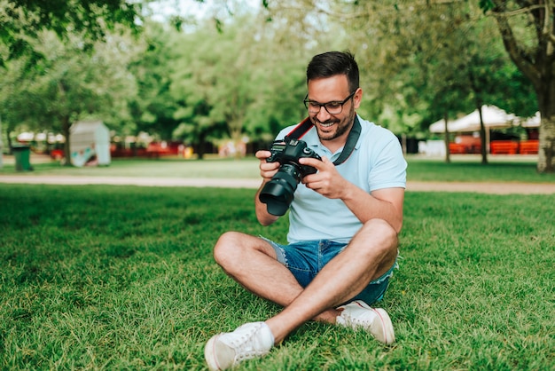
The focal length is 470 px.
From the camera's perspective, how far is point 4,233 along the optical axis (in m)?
5.12

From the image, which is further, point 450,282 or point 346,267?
point 450,282

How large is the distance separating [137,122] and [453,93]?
24860 mm

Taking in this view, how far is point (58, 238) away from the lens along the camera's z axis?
4.94 metres

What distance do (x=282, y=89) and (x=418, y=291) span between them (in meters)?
28.8

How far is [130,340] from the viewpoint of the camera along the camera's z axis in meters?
2.38

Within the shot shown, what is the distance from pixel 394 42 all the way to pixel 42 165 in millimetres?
20405

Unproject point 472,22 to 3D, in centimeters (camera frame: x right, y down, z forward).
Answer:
(393, -327, 939)

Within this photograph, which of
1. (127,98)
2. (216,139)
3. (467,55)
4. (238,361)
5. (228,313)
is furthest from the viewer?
(216,139)

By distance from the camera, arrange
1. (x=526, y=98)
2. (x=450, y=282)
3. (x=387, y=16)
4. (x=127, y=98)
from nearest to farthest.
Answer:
1. (x=450, y=282)
2. (x=387, y=16)
3. (x=526, y=98)
4. (x=127, y=98)

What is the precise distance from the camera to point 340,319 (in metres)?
2.42

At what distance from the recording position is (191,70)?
31.0 metres

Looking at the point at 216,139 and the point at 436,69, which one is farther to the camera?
the point at 216,139

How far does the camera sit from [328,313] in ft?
8.09

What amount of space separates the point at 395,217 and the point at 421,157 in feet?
93.6

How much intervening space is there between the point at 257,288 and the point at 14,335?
50.8 inches

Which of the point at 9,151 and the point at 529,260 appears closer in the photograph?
the point at 529,260

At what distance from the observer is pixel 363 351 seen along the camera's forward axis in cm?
215

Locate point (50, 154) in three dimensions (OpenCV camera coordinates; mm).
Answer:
(-16095, -2173, 33188)

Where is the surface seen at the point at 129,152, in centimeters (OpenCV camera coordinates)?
(-1091, -246, 3453)

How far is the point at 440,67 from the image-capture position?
12.6 m

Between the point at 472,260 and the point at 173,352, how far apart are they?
2649 millimetres

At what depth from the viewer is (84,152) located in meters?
22.7
